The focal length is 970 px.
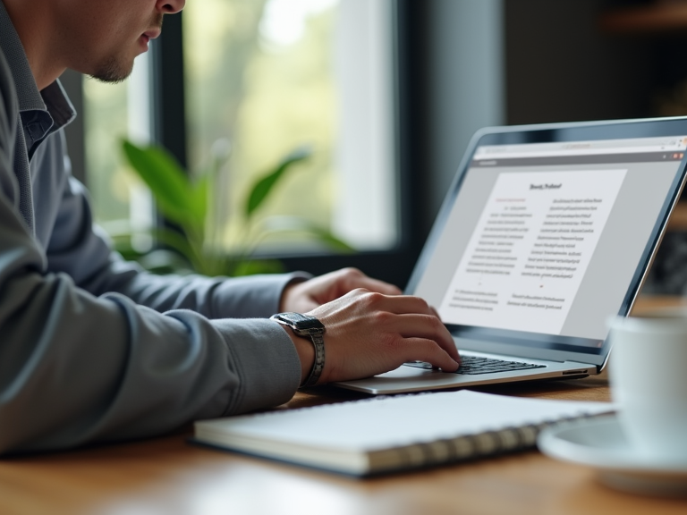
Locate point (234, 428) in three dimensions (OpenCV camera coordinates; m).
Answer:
(-0.08, 0.12, 0.71)

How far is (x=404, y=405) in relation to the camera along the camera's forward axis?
757 millimetres

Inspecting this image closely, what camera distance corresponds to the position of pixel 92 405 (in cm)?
72

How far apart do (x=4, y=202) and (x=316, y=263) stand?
1981 millimetres

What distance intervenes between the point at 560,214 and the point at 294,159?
117 cm

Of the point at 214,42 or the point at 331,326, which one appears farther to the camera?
the point at 214,42

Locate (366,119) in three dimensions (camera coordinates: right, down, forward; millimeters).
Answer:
(72, -438, 3066)

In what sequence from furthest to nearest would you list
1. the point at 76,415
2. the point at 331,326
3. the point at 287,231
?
the point at 287,231 → the point at 331,326 → the point at 76,415

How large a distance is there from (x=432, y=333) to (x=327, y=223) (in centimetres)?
206

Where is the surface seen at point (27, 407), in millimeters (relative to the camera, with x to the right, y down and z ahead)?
(-224, 106, 688)

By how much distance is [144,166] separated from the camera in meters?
2.06

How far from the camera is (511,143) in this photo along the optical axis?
1204 mm

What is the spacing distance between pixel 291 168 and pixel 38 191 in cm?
99

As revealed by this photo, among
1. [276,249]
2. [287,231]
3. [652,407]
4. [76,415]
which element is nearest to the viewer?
[652,407]

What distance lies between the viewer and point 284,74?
279cm

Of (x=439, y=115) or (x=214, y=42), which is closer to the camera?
(x=214, y=42)

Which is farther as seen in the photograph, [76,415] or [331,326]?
[331,326]

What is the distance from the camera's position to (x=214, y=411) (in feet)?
2.53

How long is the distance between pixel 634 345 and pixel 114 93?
1.99 metres

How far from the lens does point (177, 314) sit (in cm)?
80

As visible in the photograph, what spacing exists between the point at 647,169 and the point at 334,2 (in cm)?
206

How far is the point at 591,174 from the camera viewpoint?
107 centimetres

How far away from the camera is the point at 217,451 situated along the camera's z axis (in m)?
0.70
